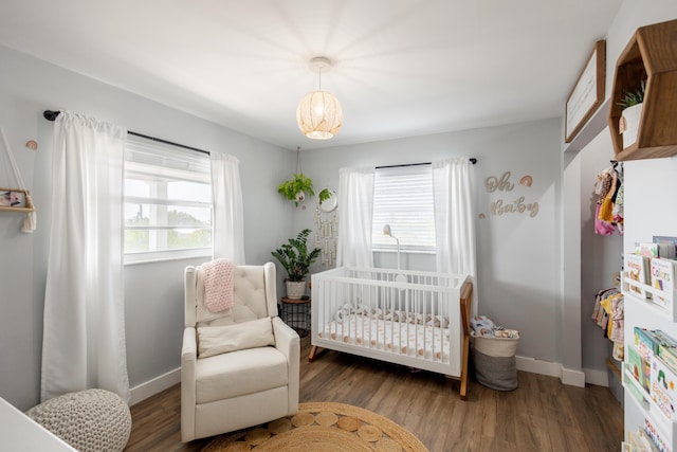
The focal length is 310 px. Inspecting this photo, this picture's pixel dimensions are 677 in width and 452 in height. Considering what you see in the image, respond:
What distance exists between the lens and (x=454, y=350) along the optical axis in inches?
96.5

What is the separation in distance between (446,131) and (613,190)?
1.59 meters

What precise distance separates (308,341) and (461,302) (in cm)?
194

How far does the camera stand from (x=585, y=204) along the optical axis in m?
2.71

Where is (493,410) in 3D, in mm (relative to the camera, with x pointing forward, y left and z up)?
(2281, -1143, -1358)

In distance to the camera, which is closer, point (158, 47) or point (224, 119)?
point (158, 47)

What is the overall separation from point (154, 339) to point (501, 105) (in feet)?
11.4

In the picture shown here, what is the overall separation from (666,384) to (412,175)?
9.37 ft

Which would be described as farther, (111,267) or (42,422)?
(111,267)

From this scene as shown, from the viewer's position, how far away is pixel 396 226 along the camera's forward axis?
11.7 ft

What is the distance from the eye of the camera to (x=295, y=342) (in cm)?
210

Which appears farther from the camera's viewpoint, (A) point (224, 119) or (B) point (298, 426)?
(A) point (224, 119)

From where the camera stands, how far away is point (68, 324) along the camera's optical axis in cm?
193

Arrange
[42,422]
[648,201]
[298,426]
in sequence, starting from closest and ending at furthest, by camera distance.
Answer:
[648,201], [42,422], [298,426]

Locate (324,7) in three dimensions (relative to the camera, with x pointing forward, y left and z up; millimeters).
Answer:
(1443, 67, 1017)

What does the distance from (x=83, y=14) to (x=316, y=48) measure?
1141mm

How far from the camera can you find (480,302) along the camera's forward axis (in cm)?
314

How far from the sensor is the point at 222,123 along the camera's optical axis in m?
3.08

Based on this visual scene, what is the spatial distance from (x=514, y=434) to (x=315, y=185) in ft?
10.3

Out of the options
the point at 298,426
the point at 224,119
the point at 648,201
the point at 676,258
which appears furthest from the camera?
the point at 224,119

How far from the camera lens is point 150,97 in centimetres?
246

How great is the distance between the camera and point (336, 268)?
3.59 m

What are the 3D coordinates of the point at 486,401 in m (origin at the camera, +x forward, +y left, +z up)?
(2.39, -1.14, -1.36)
